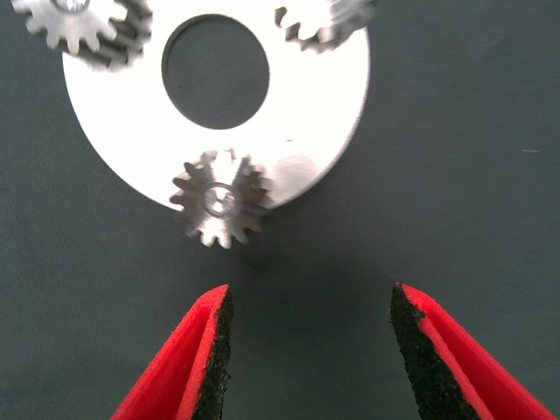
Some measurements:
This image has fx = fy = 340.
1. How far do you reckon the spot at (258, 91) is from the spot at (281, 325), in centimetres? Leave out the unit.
12.8
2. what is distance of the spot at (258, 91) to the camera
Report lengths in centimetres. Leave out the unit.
15.9
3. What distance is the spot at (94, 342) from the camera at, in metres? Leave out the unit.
0.193
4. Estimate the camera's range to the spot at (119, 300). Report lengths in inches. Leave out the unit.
7.4
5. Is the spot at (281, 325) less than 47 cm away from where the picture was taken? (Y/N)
Y
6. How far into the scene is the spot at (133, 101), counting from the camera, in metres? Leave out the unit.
0.153
